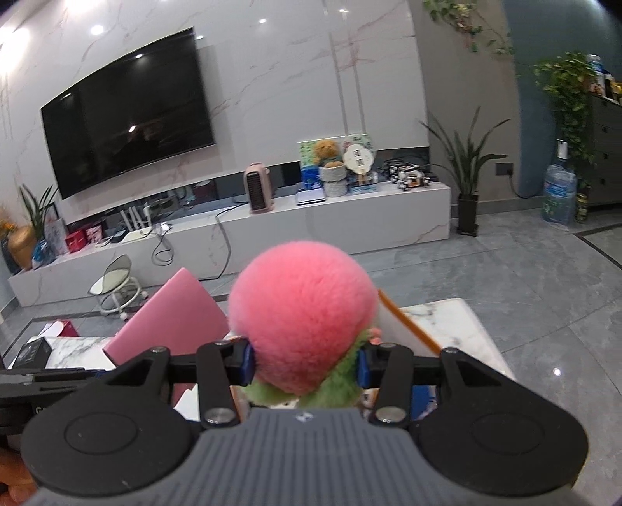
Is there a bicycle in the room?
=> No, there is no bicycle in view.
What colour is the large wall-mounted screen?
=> Black
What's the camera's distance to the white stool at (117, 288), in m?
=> By my estimate, the white stool at (117, 288) is 1.31 m from the camera.
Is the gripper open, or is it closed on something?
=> Closed on a fluffy object
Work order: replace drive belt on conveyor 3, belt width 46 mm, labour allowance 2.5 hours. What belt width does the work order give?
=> The work order gives a belt width of 46 mm.
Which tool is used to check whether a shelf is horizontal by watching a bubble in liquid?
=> A spirit level
